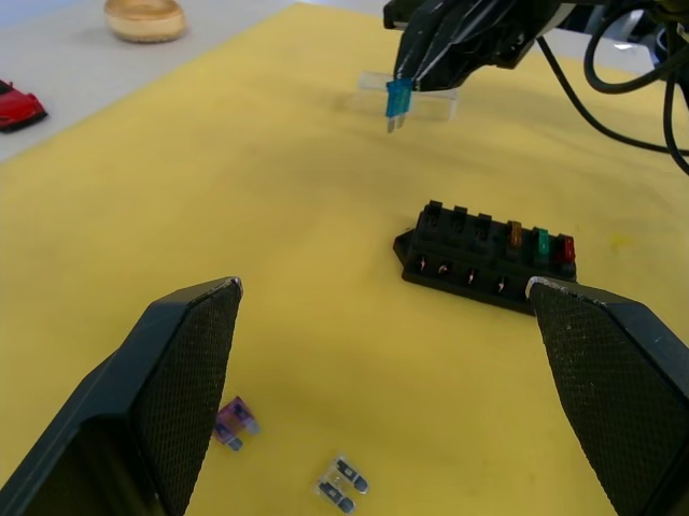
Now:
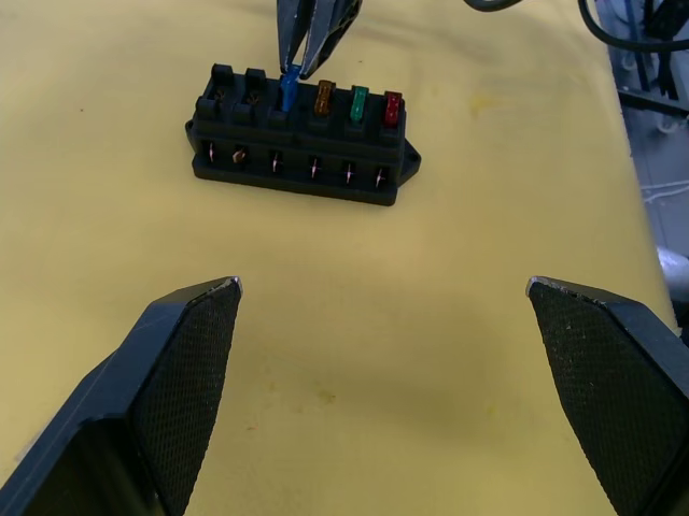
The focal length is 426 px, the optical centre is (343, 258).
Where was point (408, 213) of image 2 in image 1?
hidden
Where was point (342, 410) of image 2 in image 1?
[511, 472]
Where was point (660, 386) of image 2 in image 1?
on the gripper
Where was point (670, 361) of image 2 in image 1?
on the gripper
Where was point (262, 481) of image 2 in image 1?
out of view
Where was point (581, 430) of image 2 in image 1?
on the gripper
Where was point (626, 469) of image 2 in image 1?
on the gripper
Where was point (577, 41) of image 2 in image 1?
[680, 181]
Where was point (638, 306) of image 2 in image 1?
on the gripper
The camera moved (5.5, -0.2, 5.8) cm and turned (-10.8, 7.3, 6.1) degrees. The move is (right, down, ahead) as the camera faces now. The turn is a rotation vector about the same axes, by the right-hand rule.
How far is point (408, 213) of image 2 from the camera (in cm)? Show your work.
In image 1: hidden, so can't triangulate
Depth by eye ≈ 19.4 cm
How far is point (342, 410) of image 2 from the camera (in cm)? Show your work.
In image 1: (511, 472)
Lens distortion: small
Corrected for the turn = (511, 472) rotated by (10.8, -7.3, -6.1) degrees = (457, 359)
Disparity in x = 457 - 342 = 115 px
Pixels from centre = 457 - 343 = 114 px
Depth = (focal length × move right - pixels from centre × move ahead) / disparity = (426 × 5.5 - 114 × 5.8) / 115 = (2343 - 661.2) / 115 = 1681.8 / 115 = 14.6 cm
